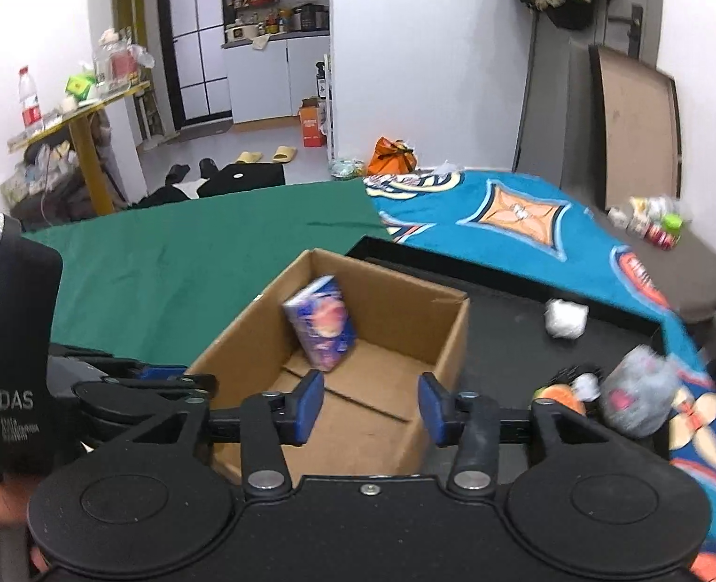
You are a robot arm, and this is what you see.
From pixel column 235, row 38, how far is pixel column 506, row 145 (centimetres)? 208.0 cm
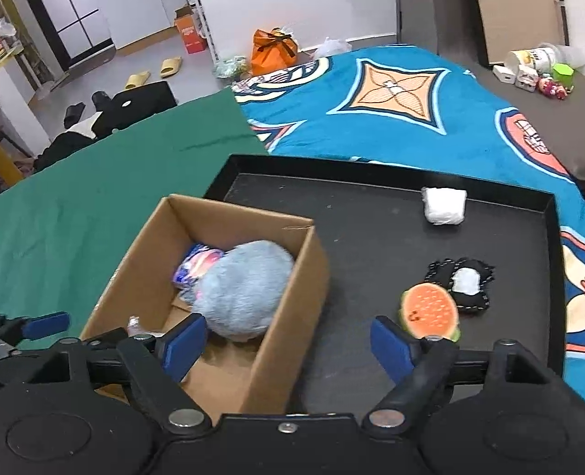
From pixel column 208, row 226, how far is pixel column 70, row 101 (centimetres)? 249.2 cm
